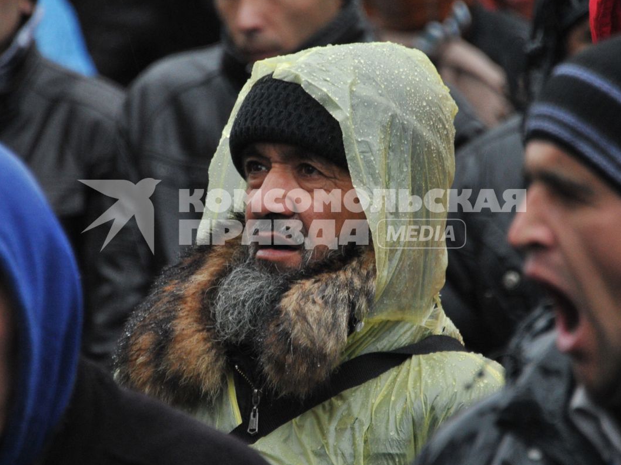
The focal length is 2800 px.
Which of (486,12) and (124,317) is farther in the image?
(486,12)

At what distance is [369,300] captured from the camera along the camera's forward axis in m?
6.22

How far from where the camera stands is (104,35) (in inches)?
514

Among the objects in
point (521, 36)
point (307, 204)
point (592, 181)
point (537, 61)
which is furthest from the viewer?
point (521, 36)

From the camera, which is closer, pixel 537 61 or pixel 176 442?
pixel 176 442

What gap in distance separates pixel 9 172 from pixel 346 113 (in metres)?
1.81

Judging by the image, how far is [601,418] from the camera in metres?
4.29

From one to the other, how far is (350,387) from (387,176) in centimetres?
55

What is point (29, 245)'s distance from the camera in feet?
15.3

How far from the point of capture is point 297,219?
6492mm

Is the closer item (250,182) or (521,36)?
(250,182)

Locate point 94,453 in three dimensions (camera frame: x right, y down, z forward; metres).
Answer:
(-0.36, 0.37, 4.68)

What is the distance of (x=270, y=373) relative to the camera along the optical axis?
5.97 metres

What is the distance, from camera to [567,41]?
28.6 feet

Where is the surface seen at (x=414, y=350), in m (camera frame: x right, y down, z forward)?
(0.23, 0.26, 6.23)

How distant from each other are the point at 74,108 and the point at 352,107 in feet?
11.4

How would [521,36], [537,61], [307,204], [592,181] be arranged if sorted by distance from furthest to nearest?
[521,36]
[537,61]
[307,204]
[592,181]

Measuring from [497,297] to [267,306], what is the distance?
236cm

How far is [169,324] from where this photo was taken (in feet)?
21.0

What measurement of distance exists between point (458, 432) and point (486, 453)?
125 mm

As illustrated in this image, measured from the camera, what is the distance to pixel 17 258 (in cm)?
460

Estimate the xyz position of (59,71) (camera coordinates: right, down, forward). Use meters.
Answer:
(-0.90, -0.58, 9.99)

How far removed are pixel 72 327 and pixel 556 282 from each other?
3.26 ft
